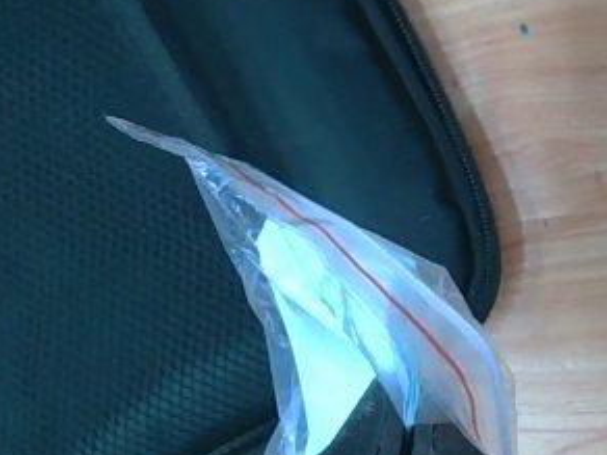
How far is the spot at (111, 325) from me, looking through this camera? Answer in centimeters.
27.6

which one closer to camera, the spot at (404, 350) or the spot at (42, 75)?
spot at (404, 350)

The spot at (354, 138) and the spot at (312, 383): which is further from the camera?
spot at (354, 138)

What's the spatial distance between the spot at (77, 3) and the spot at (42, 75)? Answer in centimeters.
2.4

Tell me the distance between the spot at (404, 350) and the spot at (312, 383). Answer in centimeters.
2.1

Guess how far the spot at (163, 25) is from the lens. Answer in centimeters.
27.7

